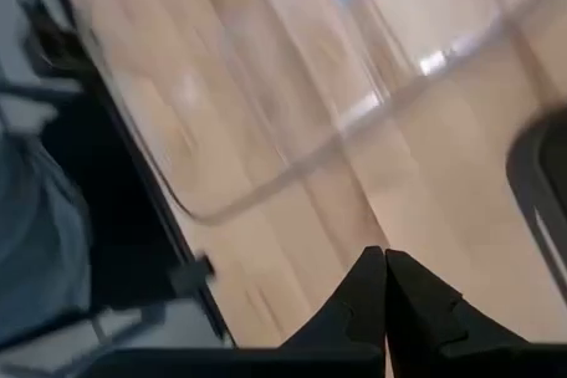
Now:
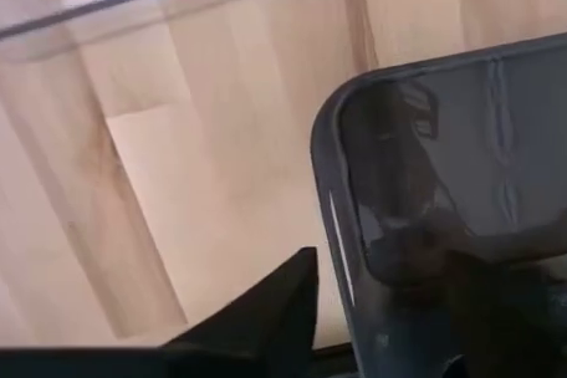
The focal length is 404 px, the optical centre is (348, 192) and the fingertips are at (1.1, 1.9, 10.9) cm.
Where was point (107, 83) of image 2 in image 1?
[366, 176]
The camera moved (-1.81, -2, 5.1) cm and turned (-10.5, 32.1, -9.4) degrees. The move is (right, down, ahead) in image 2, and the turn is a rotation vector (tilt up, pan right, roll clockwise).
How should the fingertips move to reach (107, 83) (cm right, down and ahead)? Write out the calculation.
In image 1: (366, 176)
Lens distortion: small, but the shift is too small to rely on once the turn is undone
Estimated depth ≈ 19.3 cm
Right of the camera = (x − centre x) × depth ÷ focal length = (107 − 348) × 19.3 ÷ 404 = -11.5 cm
Down from the camera = (y − centre y) × depth ÷ focal length = (83 − 192) × 19.3 ÷ 404 = -5.2 cm
Offset = (right, down, depth) − fingertips = (-11.5, -5.2, 19.3) − (1.1, 1.9, 10.9) = (-12.6, -7.1, 8.4) cm
Between the fingers? no
